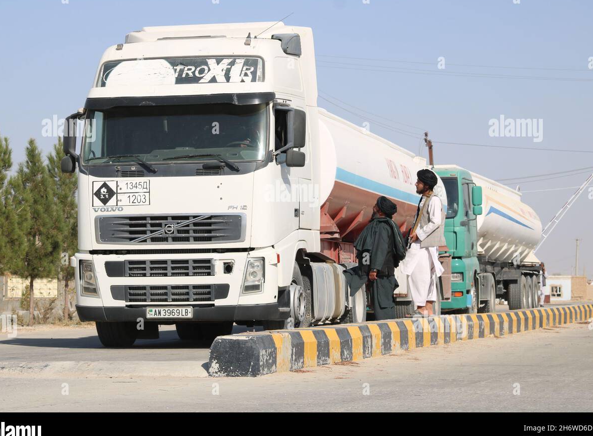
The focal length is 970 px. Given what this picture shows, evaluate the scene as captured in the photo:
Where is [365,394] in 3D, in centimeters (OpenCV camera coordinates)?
(54, 138, 762)

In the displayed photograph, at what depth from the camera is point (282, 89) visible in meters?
12.2

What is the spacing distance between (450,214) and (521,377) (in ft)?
41.3

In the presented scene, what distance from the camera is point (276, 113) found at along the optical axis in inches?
458

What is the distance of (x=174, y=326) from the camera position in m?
21.5

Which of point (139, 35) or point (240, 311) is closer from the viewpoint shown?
point (240, 311)

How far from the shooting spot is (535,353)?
12.0 metres

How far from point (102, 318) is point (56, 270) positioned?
2091cm

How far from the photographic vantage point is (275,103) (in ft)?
38.0

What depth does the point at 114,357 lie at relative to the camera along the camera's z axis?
10554 millimetres

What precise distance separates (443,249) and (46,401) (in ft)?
45.4

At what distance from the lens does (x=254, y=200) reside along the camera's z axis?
1110cm

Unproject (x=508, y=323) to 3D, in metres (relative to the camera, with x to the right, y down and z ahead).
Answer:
(3.69, 1.84, 16.94)

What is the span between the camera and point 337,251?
50.7 ft

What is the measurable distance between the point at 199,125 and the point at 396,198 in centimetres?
760

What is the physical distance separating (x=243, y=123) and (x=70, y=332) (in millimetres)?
8857

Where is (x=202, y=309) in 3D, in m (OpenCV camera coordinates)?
(-1.08, 1.05, 11.21)

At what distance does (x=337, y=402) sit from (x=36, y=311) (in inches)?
1395

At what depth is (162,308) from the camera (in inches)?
443
